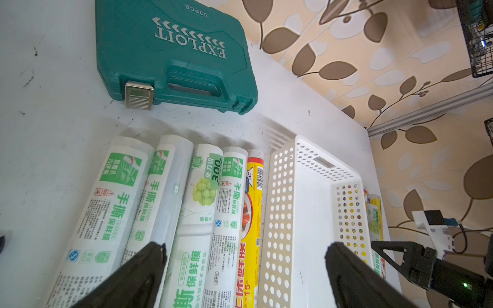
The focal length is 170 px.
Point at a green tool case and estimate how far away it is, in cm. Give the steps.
Pixel: (172, 48)
Edge pixels: (96, 57), (248, 57)
Span in pixels = 248 - 96 = 152 px
True span ≈ 24.2 cm
Distance = focal length · true span / span in pixels = 170 · 24.2 / 152 = 27.1 cm
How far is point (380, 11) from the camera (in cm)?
41.1
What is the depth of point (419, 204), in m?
0.65
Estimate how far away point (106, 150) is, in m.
0.22
